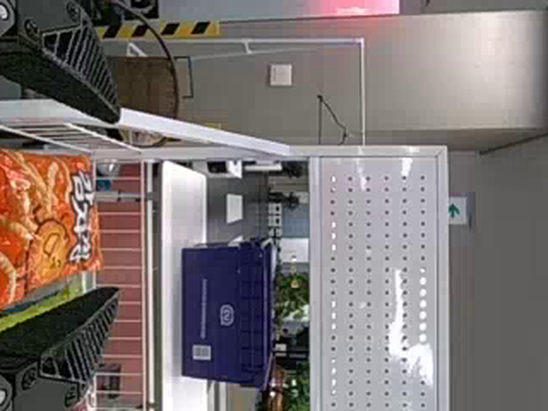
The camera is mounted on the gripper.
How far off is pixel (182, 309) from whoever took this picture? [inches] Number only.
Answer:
56.0
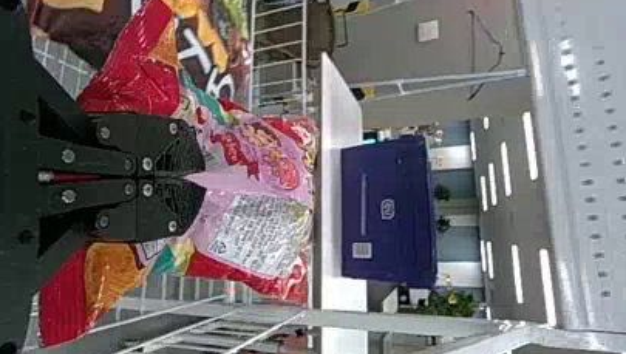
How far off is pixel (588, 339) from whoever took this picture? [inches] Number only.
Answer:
10.9
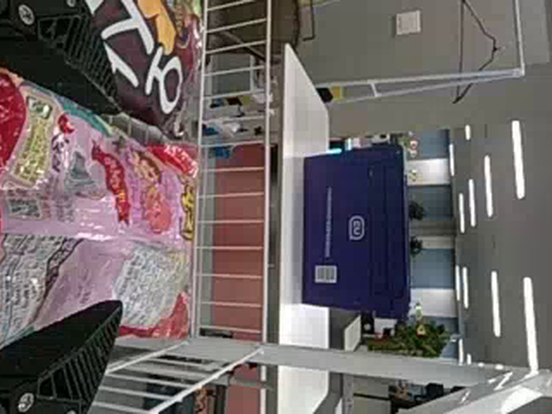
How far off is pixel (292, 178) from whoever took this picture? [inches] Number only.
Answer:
47.3
